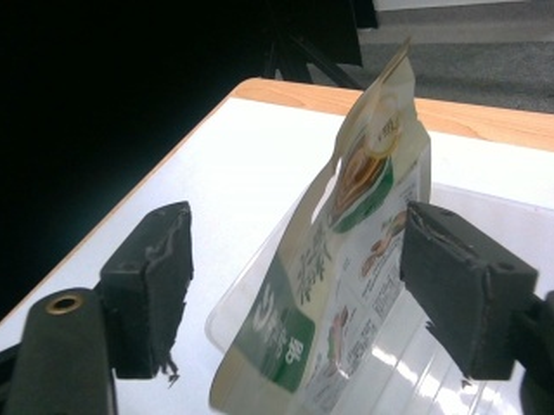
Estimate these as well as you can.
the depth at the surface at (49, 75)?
approximately 0.972 m

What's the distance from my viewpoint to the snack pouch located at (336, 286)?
approximately 0.143 m

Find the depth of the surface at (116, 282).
approximately 0.068 m

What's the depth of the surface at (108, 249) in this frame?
approximately 0.406 m

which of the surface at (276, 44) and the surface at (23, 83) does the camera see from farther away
the surface at (276, 44)

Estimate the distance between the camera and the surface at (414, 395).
approximately 0.220 m

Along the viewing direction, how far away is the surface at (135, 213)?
approximately 0.429 m

